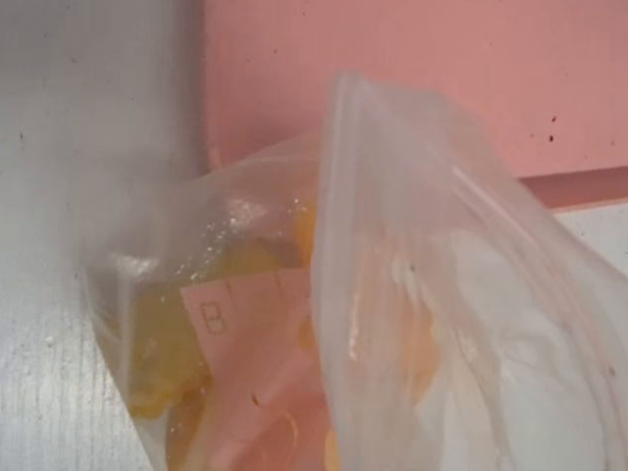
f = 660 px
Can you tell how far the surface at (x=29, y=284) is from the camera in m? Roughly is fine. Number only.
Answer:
0.17
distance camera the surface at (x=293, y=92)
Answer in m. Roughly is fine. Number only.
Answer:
0.19
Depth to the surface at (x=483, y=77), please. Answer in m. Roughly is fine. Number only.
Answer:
0.22
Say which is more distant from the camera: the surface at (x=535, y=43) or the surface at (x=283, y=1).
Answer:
surface at (x=535, y=43)
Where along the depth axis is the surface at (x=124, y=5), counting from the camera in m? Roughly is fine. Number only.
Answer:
0.16
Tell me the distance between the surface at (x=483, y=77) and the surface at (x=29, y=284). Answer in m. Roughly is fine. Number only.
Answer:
0.15
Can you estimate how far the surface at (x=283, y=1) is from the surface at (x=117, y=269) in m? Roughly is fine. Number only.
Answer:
0.08
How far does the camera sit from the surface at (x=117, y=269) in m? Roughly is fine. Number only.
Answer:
0.18
